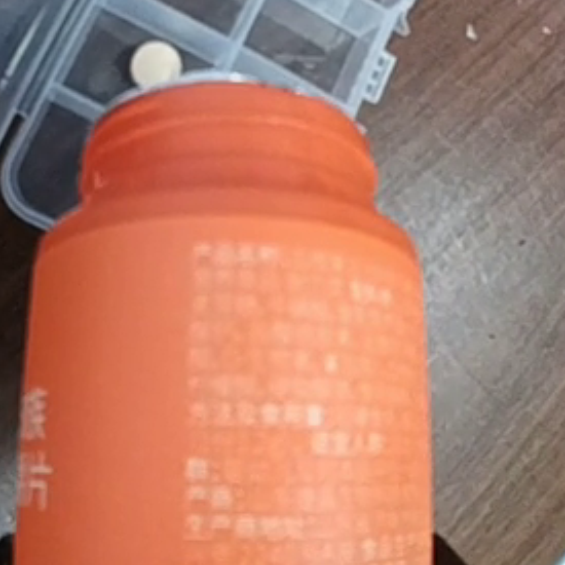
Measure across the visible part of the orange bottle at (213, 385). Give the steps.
True size ≈ 4.6 cm
Edges: (25, 385), (426, 385)
Size in pixels = 426 − 25 = 401 px
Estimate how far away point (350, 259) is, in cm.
7.2
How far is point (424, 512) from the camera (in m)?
0.071
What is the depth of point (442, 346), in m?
0.175
